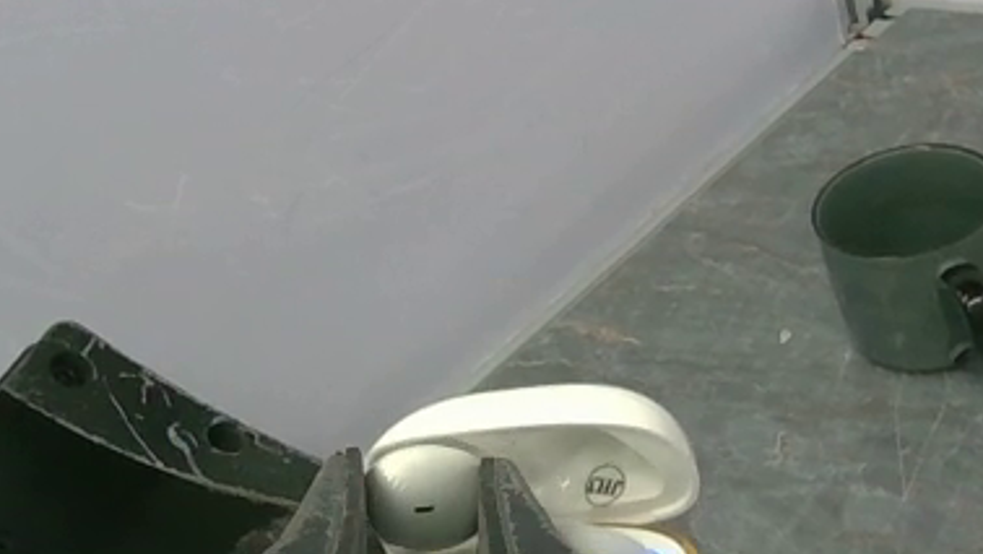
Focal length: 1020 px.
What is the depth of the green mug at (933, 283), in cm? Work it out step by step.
Real size ≈ 11.6 cm
Edge pixels: (892, 150), (958, 361)
Size in the image = √((958 − 892)² + (361 − 150)²) = 221 px
Distance from the camera = focal length × real size ÷ size in the image = 1020 × 11.6 ÷ 221 = 53.5 cm
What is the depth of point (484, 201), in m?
0.727
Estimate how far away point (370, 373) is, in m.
0.725
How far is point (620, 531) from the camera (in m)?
0.151
